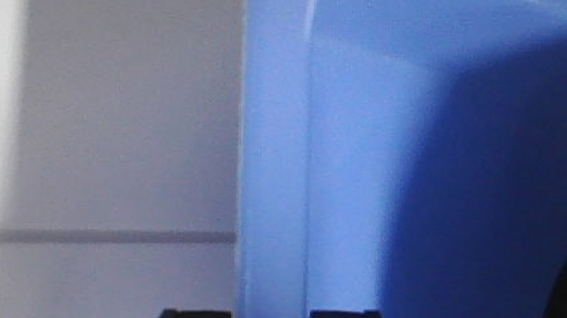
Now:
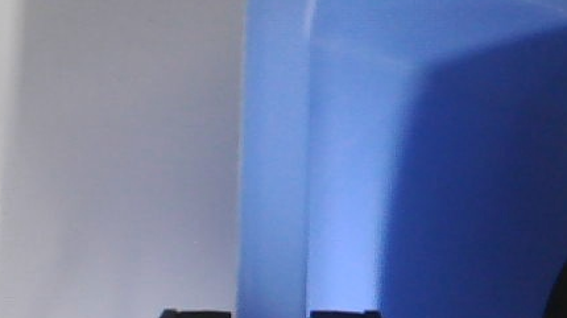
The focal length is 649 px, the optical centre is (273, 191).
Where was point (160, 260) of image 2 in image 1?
[129, 97]
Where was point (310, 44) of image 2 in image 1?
moved
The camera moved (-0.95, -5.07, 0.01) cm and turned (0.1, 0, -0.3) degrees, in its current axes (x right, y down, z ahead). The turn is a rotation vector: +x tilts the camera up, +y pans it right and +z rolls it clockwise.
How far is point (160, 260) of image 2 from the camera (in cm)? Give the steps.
Match in image 1: (129, 97)
Lens distortion: small
With the camera's turn undone = (129, 97) rotated by (-0.1, 0, 0.3) degrees = (130, 97)
Parallax in y = 97 - 260 = -163 px
Pixels from centre = 97 - 191 = -94 px
Depth = (focal length * move down - pixels from centre * move ahead) / parallax = (649 * (-5.07) - (-94) * 0.01) / (-163) = (-3290.43 - (-0.94)) / (-163) = -3289.49 / (-163) = 20.2 cm
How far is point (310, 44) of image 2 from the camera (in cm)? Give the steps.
Match in image 1: it moved, so can't triangulate
Estimated depth ≈ 10.5 cm
